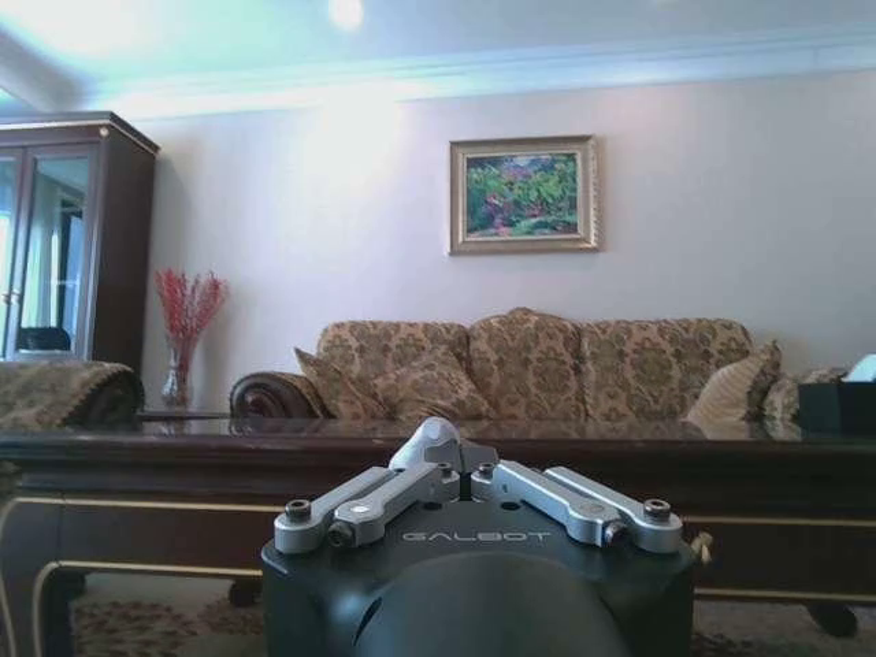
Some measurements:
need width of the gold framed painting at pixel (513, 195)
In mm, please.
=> 781mm
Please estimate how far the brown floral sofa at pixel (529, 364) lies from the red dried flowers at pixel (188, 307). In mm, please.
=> 1866mm
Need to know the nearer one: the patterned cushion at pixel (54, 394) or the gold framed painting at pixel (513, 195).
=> The patterned cushion
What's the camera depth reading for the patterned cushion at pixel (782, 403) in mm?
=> 1817mm
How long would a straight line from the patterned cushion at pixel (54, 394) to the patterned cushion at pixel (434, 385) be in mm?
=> 1370mm
